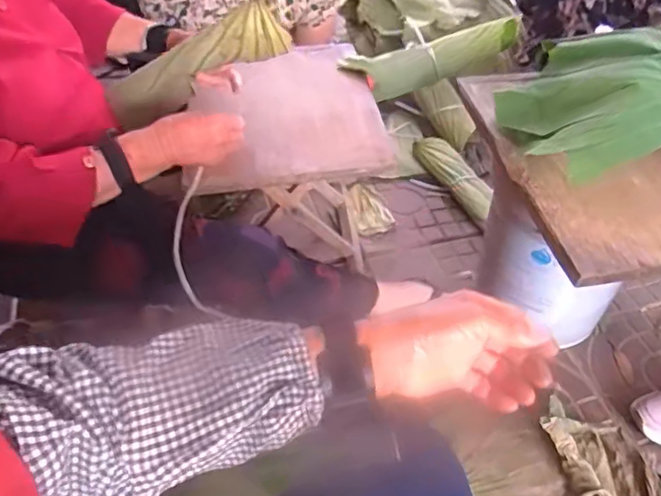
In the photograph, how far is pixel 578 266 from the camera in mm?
653

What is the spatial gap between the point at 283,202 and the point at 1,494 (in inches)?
33.82

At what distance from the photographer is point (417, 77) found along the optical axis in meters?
1.082

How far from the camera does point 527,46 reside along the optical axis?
1374 mm

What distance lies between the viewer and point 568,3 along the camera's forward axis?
1.267m

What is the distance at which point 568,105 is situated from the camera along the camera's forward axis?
79.6 cm

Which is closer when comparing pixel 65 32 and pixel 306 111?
pixel 65 32

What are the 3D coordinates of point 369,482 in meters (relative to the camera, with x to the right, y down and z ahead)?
(0.030, 0.176, 0.407)

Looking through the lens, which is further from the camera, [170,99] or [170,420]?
[170,99]

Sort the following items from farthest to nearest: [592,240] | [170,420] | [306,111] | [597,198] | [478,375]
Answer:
[306,111] → [597,198] → [592,240] → [478,375] → [170,420]

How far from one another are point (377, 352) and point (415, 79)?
32.62 inches

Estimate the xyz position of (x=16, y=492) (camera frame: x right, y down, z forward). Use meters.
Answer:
(-0.144, 0.114, 0.271)

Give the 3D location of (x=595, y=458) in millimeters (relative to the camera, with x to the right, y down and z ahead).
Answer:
(426, 338, 830)

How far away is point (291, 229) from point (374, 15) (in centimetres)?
73.7

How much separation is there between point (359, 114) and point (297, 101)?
11.7 centimetres

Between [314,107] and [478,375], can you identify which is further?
[314,107]

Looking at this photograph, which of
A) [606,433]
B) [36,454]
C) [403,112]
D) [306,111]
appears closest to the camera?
[36,454]

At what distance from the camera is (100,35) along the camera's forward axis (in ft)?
3.373

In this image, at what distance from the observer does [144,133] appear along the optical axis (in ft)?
2.473

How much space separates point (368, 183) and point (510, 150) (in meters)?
0.629

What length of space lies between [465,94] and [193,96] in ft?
1.495

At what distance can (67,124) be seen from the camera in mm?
819

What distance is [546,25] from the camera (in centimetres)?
131.6
